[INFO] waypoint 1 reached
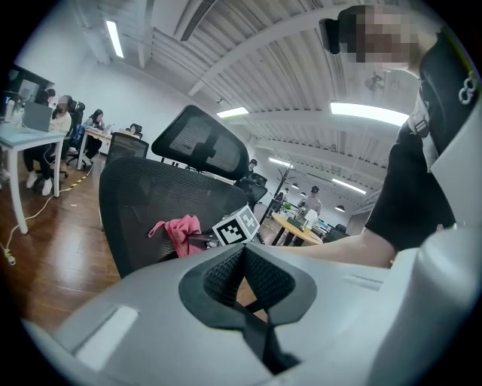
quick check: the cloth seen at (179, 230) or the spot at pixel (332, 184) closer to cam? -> the cloth seen at (179, 230)
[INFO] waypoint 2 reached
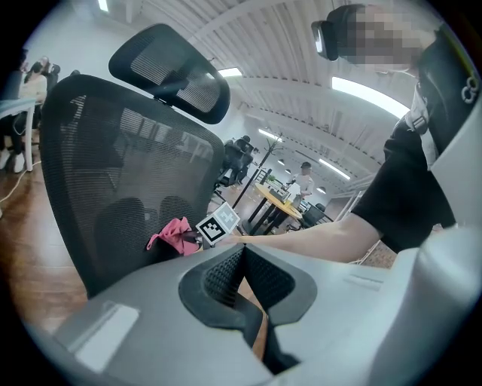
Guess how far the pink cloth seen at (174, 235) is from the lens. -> approx. 0.30 m
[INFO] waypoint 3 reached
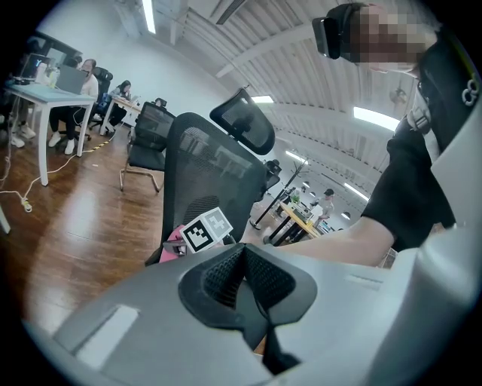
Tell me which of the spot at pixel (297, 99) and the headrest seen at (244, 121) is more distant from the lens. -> the spot at pixel (297, 99)
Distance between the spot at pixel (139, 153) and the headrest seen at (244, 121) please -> approx. 1.27 m
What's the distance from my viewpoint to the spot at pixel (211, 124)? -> approx. 0.33 m
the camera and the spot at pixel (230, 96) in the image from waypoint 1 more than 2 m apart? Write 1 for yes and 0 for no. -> 1
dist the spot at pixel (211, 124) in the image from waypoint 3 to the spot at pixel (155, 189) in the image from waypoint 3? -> approx. 1.52 m
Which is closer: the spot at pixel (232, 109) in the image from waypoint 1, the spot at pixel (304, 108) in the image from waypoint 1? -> the spot at pixel (304, 108) in the image from waypoint 1
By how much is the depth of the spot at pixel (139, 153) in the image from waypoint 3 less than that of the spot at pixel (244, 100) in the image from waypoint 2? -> 2.77 m
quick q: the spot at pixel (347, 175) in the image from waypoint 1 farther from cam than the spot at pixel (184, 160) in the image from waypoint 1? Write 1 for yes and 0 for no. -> 1
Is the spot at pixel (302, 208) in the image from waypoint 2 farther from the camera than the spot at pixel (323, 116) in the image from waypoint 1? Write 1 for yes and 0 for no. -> 1
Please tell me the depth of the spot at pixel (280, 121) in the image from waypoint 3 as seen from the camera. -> approx. 3.76 m
